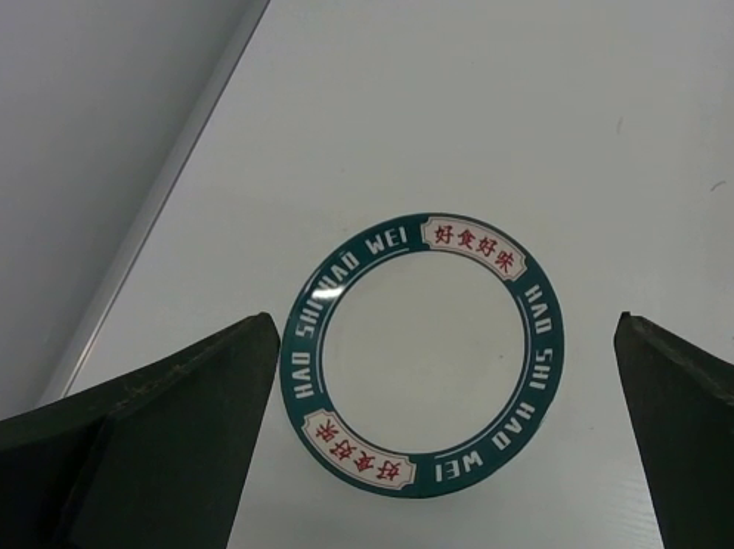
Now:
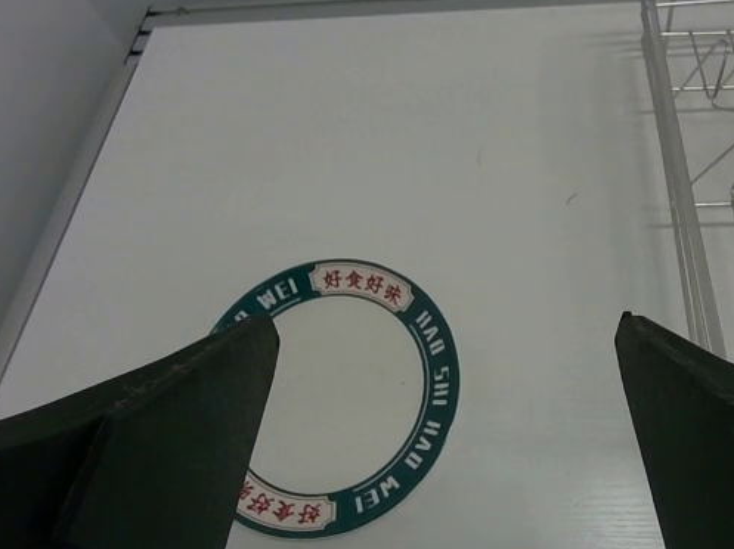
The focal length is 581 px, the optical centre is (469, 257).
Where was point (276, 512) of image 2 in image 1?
[357, 462]
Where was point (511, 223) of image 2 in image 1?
[645, 204]
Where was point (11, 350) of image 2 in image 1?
[136, 252]
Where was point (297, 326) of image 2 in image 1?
[401, 278]
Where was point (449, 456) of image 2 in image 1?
[539, 444]
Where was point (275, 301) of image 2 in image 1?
[383, 248]
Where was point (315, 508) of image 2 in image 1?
[395, 466]
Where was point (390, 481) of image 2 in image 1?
[474, 457]
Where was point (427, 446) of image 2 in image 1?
[517, 429]
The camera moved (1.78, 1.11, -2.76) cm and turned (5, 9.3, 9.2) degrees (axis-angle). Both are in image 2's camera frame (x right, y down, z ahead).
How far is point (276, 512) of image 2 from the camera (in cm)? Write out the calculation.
In image 1: (357, 462)
Lens distortion: small
Without the rotation = (357, 462) rotated by (-5, -9.3, -9.2) degrees = (291, 556)
Parallax in y = 556 − 512 = 44 px
Pixels from centre = 556 − 257 = 299 px
Depth = (focal length × move down − pixels from centre × move ahead) ÷ parallax = (581 × 1.11 − 299 × (-2.76)) ÷ 44 = (644.91 − (-825.24)) ÷ 44 = 1470.15 ÷ 44 = 33.4 cm
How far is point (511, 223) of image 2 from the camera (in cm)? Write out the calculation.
In image 1: (645, 204)
Lens distortion: small
Without the rotation = (645, 204) rotated by (-5, -9.3, -9.2) degrees = (539, 237)
Parallax in x = 539 − 511 = 28 px
Pixels from centre = 539 − 469 = 70 px
Depth = (focal length × move right − pixels from centre × move ahead) ÷ parallax = (581 × 1.78 − 70 × (-2.76)) ÷ 28 = (1034.18 − (-193.2)) ÷ 28 = 1227.38 ÷ 28 = 43.8 cm
